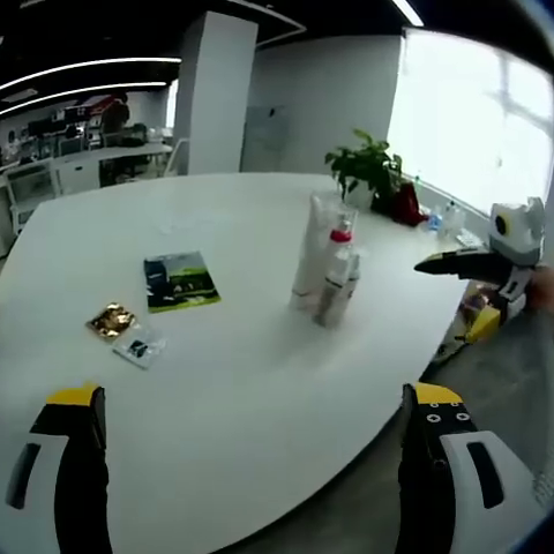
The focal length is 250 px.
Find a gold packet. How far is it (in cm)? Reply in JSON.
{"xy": [112, 320], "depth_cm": 32.3}
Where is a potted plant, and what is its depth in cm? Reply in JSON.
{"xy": [369, 167], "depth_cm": 88.4}
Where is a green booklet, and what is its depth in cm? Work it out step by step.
Pixel: (180, 281)
Edges: (146, 286), (209, 275)
Size in the image = sqrt((209 - 146)^2 + (286 - 275)^2) = 64 px
Actual size ≈ 11.6 cm
Depth = focal length * actual size / size in the image = 250 * 11.6 / 64 = 45.3 cm
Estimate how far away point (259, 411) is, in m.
0.248
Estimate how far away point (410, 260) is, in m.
0.634
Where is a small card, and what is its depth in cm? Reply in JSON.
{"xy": [141, 346], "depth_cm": 29.8}
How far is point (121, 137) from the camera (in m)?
2.500
